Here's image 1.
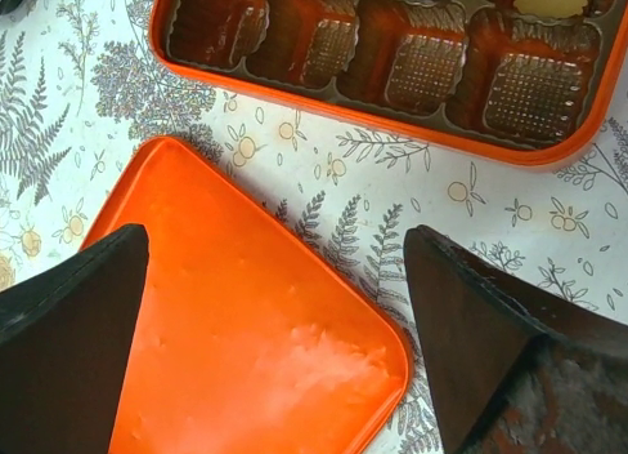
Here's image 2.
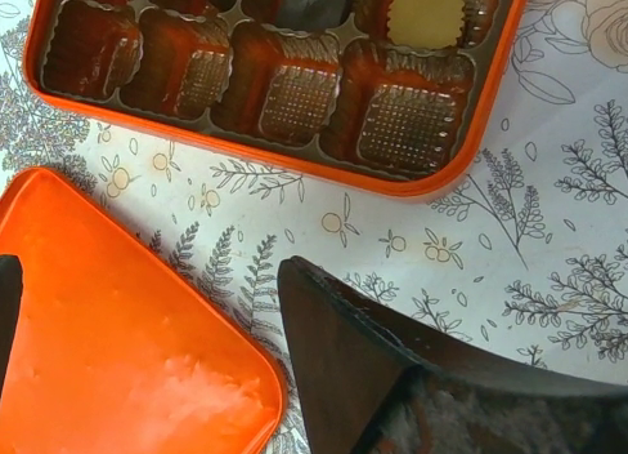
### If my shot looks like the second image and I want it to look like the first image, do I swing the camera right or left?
left

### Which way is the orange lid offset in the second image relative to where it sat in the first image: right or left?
left

